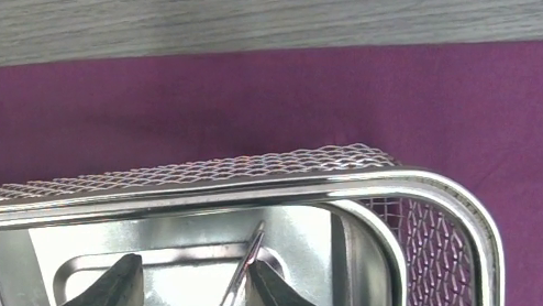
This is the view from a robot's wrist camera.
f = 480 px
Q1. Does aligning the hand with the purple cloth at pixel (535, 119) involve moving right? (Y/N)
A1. Y

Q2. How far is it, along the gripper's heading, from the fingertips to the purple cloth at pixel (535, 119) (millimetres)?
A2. 47

